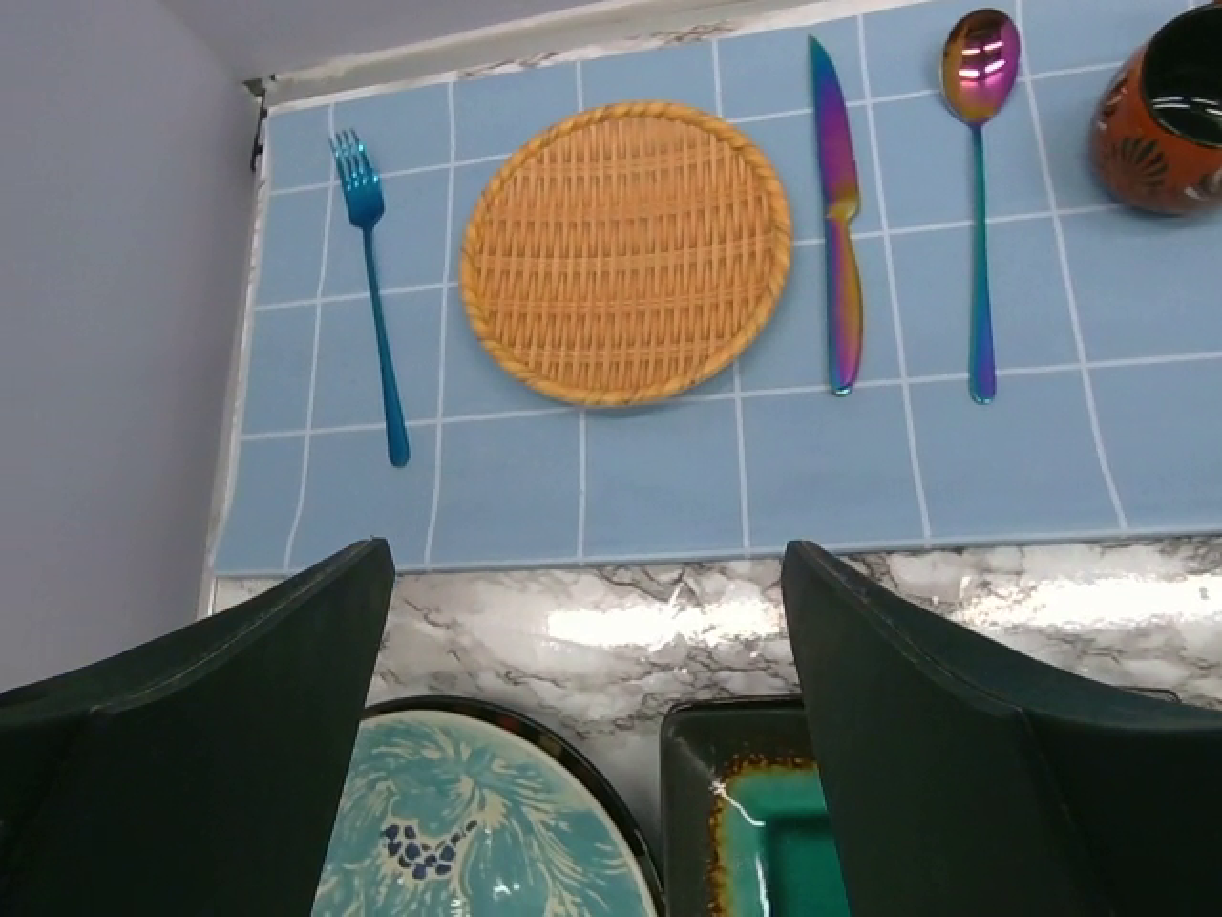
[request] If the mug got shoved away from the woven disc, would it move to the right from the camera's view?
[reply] yes
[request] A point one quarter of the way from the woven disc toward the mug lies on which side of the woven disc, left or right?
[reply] right
